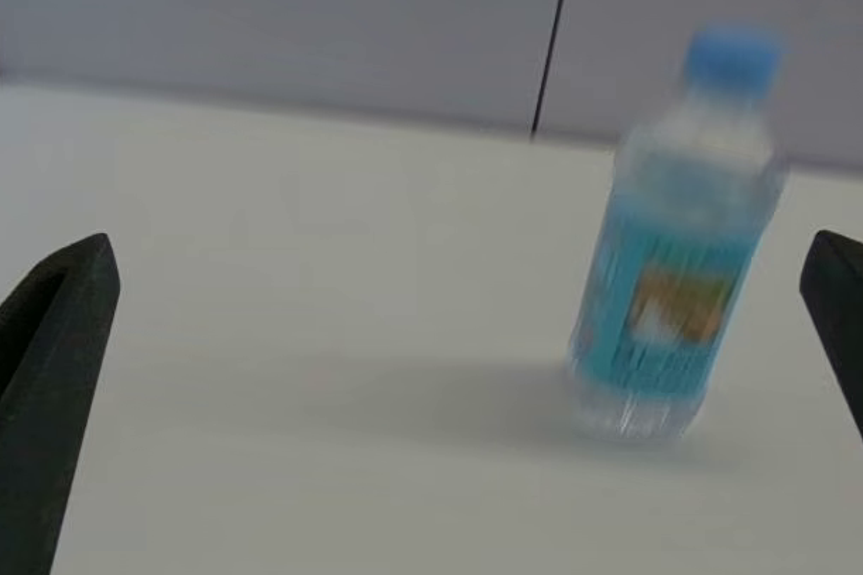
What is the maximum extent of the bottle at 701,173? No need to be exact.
178 millimeters
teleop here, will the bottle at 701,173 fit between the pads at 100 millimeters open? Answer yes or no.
yes
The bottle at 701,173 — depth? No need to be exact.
338 millimeters
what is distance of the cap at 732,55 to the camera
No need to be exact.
324 millimeters
